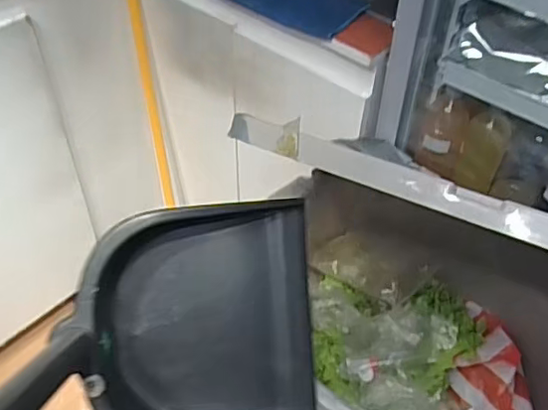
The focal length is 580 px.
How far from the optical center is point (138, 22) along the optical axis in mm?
1224

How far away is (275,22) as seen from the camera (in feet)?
3.129

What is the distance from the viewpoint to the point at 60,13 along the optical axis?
1123mm

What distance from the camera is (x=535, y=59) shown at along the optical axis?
2.700ft

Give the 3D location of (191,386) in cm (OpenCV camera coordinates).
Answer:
(-8.4, 18.6, 59.0)

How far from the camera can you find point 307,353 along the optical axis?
60.9 cm

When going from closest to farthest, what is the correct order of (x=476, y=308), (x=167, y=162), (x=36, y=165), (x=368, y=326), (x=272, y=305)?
(x=272, y=305) < (x=368, y=326) < (x=476, y=308) < (x=36, y=165) < (x=167, y=162)

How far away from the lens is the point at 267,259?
1.979 feet

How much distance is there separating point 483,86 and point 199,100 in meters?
0.630

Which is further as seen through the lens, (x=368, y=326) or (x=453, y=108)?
(x=453, y=108)

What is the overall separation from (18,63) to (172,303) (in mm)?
748

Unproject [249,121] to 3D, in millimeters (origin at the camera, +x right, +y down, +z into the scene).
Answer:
(-27, -91, 633)

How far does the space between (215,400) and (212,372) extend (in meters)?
0.028

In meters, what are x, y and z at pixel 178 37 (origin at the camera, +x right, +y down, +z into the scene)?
(-0.197, -0.349, 1.218)

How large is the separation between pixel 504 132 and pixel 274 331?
0.590 meters

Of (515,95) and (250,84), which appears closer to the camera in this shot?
(515,95)

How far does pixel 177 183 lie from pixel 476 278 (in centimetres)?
77.1

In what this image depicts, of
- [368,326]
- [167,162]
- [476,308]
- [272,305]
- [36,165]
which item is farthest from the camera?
[167,162]

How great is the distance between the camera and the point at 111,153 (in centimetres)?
134.8

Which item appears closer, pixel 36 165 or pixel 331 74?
pixel 331 74

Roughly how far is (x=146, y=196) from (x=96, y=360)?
0.929 metres

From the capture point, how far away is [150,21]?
122.8 centimetres

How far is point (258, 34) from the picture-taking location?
3.368 feet
